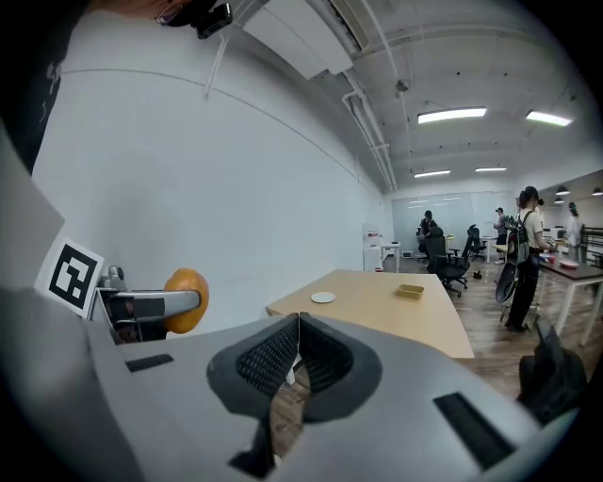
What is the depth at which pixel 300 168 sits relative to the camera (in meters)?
1.12

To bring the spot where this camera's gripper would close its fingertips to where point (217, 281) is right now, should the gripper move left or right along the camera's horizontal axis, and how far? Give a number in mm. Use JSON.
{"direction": "left", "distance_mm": 394}

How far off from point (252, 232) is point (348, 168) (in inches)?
76.04

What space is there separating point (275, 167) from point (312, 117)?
3.382 ft

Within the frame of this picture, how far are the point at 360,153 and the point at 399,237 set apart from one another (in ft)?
11.37

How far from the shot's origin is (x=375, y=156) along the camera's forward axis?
2444 millimetres

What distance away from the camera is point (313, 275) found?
1220mm

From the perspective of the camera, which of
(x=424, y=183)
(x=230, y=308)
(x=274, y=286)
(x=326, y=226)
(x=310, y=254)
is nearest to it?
(x=230, y=308)

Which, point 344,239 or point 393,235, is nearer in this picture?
point 344,239

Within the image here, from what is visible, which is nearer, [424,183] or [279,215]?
[279,215]

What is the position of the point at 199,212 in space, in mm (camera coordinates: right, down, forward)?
(-459, -135, 554)

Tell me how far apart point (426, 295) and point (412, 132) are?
407.3cm

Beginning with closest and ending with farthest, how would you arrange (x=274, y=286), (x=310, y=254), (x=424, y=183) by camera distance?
1. (x=274, y=286)
2. (x=310, y=254)
3. (x=424, y=183)

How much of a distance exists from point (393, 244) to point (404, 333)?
335.3 cm

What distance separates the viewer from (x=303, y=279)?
111.7cm

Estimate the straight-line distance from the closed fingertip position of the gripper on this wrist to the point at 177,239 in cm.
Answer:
63.2

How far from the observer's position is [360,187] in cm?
244.6

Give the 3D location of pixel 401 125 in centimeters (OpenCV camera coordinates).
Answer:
(232.4, -270.2, 232.1)

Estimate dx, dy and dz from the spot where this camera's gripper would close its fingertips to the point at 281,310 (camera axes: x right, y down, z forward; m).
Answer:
(-0.108, 0.337, 0.659)

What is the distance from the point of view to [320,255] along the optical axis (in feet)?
4.33

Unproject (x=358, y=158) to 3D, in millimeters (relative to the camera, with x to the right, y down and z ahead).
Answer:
(1154, -1692, 2518)

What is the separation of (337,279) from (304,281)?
31.1 centimetres

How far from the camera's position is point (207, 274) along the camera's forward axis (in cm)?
57.7

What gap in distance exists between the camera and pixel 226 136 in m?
0.63

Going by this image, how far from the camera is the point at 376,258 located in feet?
7.46

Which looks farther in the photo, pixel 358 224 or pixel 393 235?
pixel 393 235

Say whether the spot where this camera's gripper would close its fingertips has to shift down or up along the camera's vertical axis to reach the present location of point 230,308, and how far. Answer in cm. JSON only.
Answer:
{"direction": "down", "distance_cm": 28.6}
